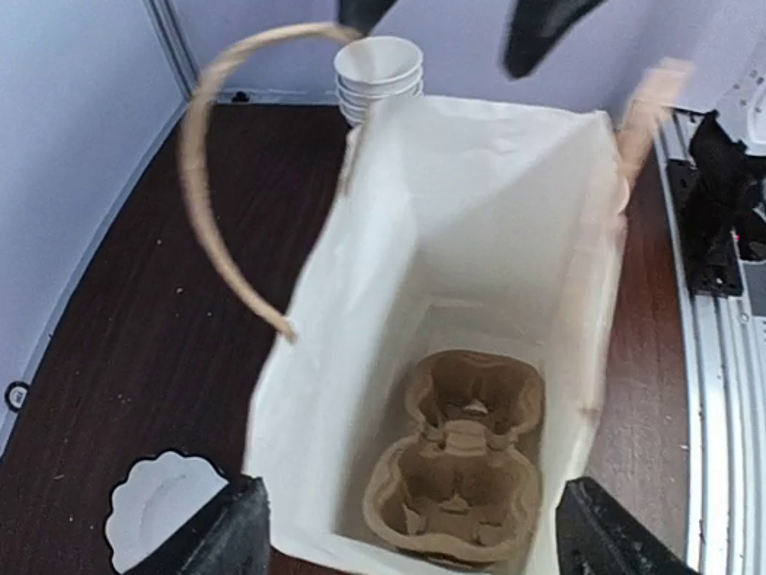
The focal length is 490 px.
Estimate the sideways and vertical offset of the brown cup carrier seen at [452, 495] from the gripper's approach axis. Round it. right: 1 in; down: 8 in
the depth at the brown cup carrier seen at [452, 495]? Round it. around 13 in
